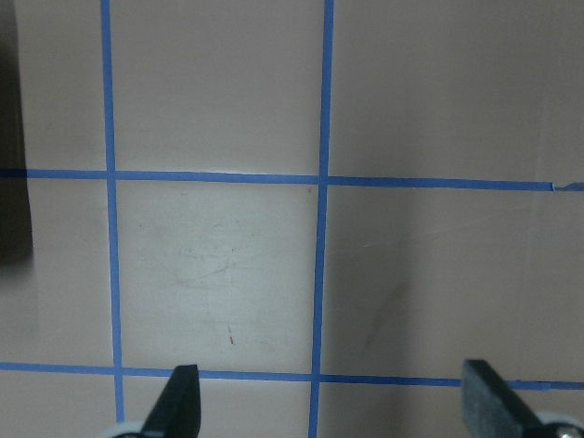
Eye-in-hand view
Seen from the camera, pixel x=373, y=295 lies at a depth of 498mm.
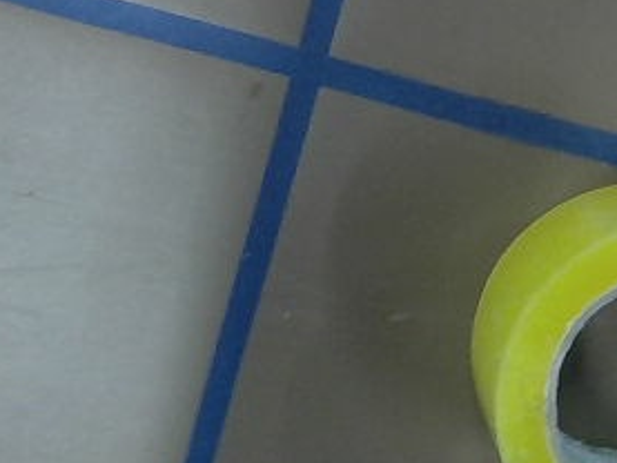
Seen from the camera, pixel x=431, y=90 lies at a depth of 333mm.
